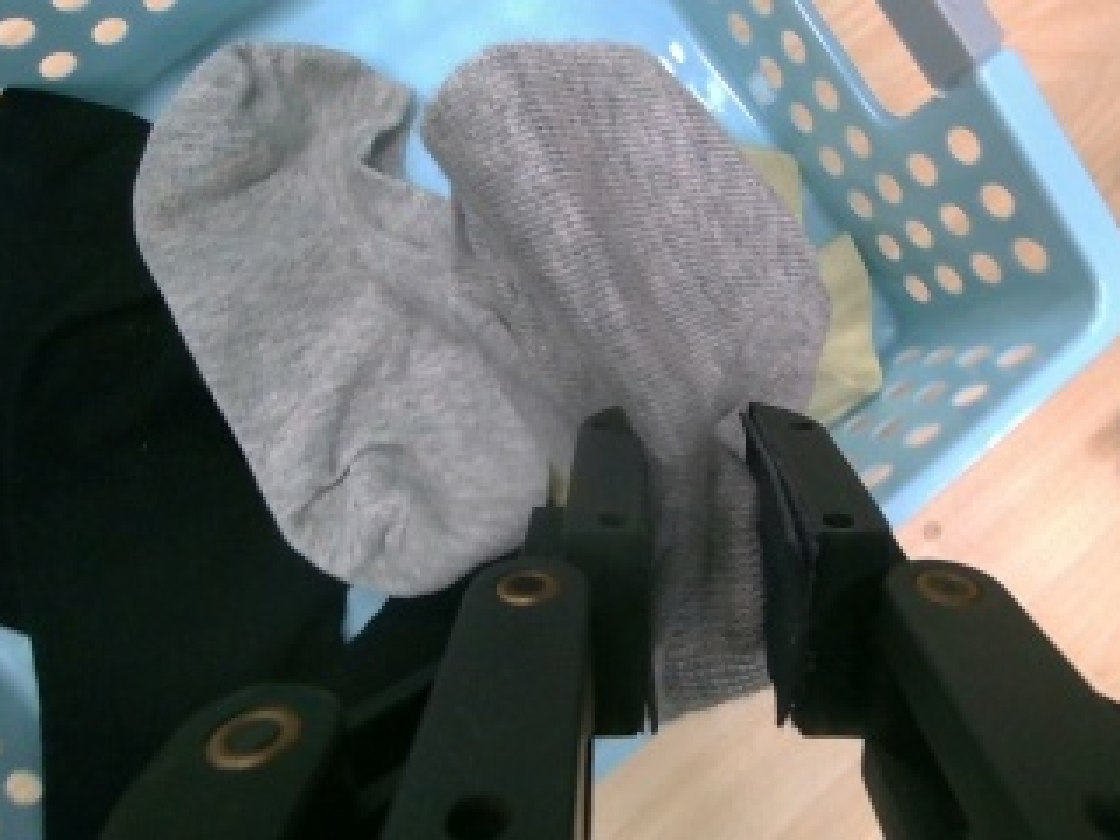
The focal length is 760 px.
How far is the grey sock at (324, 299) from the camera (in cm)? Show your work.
Real size ~ 14.3 cm
Edge pixels: (230, 51), (433, 588)
Apparent size = sqrt((433 - 230)**2 + (588 - 51)**2) = 574 px
Distance = focal length * real size / apparent size = 760 * 14.3 / 574 = 18.9 cm
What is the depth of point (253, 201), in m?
0.195
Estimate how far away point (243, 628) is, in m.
0.208
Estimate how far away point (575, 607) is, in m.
0.066
